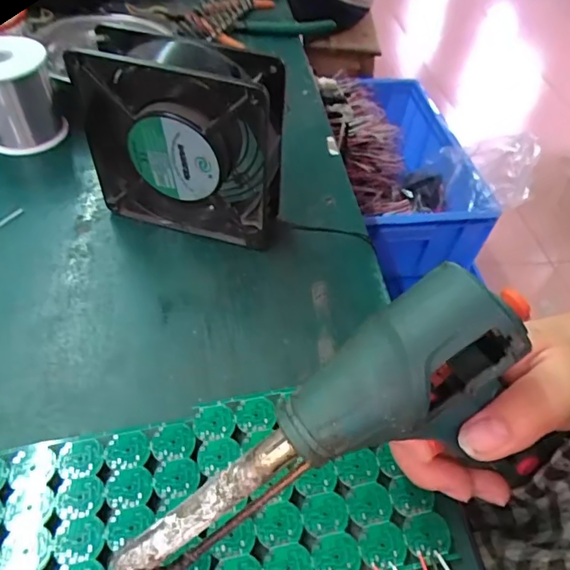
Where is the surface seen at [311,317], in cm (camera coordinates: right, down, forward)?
(1.7, 2.0, 31.6)

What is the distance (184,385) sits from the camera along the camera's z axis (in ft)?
0.920

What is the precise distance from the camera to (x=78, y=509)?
227 millimetres

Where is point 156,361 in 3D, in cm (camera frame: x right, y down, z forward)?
(-7.3, 4.4, 28.9)

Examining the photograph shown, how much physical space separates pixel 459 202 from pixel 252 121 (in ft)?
2.767

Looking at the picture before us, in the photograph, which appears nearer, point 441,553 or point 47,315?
point 441,553

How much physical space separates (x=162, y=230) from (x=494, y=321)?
25.7 cm

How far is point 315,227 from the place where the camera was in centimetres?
35.2

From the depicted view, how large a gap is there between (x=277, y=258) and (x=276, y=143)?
76 millimetres

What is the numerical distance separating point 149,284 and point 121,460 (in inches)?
4.67

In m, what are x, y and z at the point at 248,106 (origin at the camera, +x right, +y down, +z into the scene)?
(-0.020, -0.096, 0.272)

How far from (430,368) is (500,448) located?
5.4 cm

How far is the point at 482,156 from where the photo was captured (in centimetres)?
94.2

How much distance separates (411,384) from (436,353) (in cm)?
1.3

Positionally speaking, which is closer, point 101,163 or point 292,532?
point 292,532

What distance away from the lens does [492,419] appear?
19.2 cm

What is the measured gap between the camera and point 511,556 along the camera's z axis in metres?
0.226

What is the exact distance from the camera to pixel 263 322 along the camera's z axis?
0.313 metres

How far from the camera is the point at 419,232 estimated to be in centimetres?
89.9

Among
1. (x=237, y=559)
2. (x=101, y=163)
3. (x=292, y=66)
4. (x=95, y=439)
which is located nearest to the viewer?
(x=237, y=559)

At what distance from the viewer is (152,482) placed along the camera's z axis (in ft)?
0.782

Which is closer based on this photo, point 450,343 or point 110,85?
point 450,343

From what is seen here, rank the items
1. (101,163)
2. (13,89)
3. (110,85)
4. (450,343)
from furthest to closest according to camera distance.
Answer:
(13,89)
(101,163)
(110,85)
(450,343)
